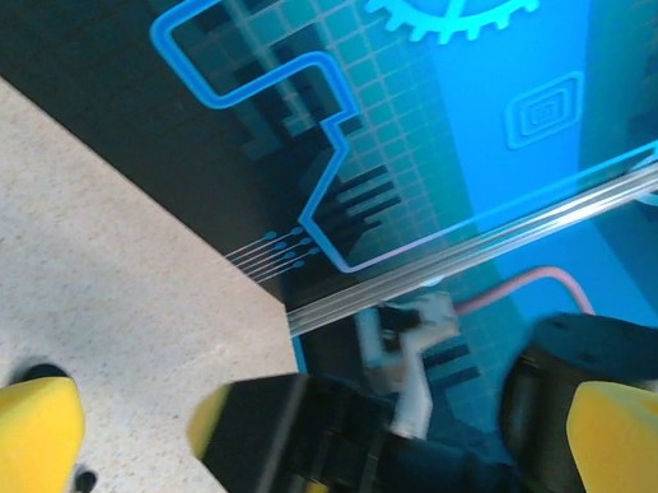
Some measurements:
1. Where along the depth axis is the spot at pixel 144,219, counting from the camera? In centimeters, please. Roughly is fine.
61 cm
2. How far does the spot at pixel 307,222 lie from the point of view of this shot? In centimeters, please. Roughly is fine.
79 cm
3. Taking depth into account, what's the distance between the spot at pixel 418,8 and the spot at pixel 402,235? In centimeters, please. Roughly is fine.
44 cm
